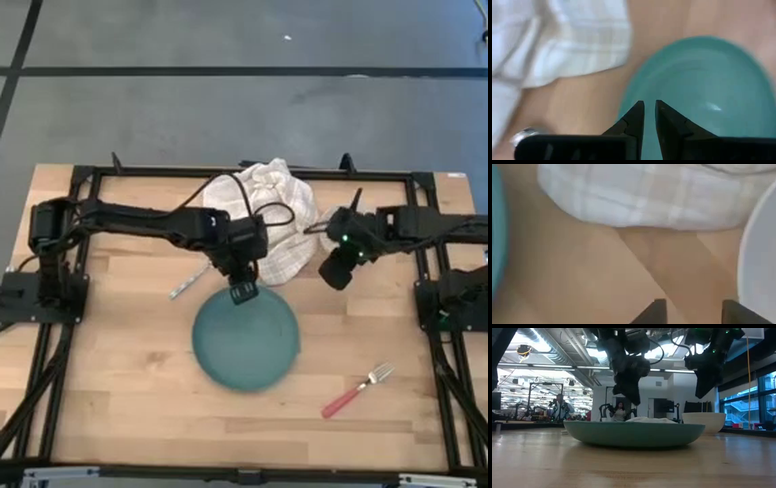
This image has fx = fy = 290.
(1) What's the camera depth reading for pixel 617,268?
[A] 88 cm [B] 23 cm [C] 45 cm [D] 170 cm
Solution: B
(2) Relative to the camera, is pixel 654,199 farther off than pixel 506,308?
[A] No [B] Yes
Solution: A
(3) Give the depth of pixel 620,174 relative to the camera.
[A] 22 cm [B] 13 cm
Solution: A
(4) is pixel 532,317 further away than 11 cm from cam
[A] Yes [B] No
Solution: A
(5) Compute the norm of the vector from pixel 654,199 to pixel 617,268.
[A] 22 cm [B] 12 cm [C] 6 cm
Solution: C
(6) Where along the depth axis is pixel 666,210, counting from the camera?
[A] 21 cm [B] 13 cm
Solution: A
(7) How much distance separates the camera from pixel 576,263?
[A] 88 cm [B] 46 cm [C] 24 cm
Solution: C
